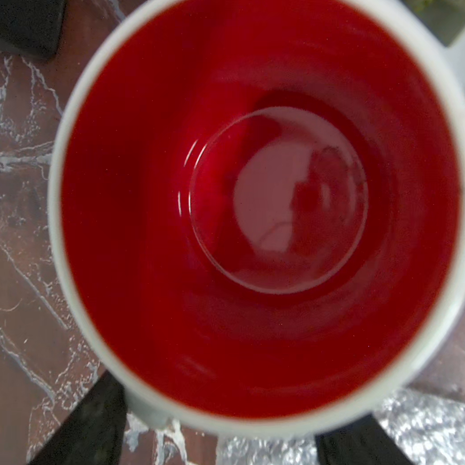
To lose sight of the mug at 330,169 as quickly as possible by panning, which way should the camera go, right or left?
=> left
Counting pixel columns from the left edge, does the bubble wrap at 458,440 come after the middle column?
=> yes
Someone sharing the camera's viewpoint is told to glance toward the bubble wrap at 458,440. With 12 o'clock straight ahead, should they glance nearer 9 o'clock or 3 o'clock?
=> 3 o'clock
